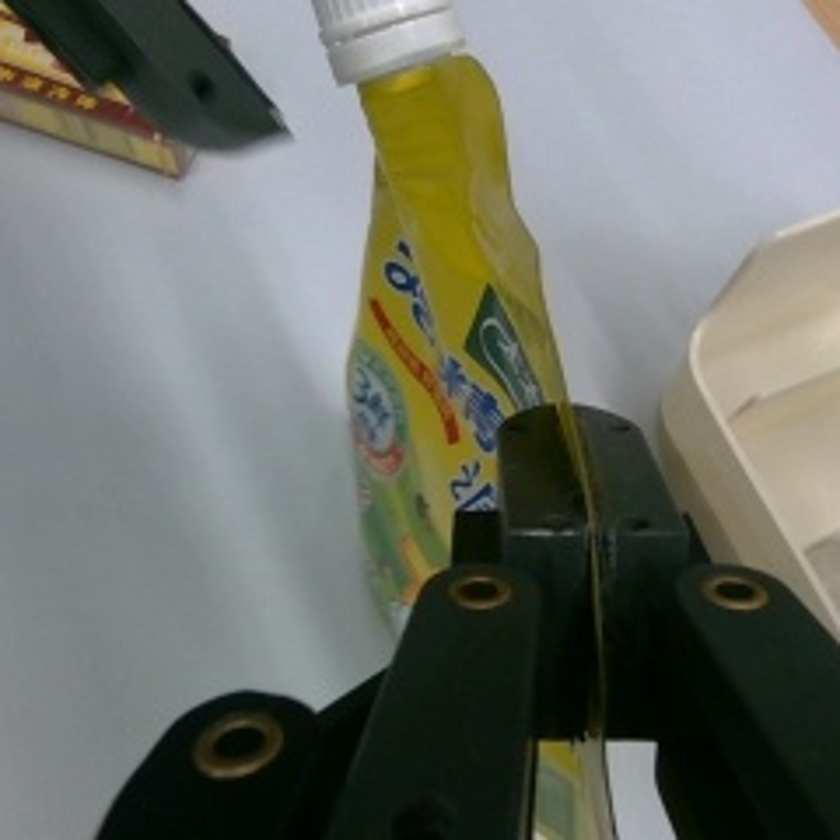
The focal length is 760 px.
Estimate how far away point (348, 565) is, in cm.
26.3
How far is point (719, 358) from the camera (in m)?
0.306
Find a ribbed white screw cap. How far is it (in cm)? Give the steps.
Position in the image: (383, 36)
Edges: (327, 42), (460, 42)
Size in pixels = 460 - 327 = 133 px
True size ≈ 1.6 cm
Depth = focal length * true size / size in pixels = 760 * 1.6 / 133 = 9.1 cm
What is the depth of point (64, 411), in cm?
26.7
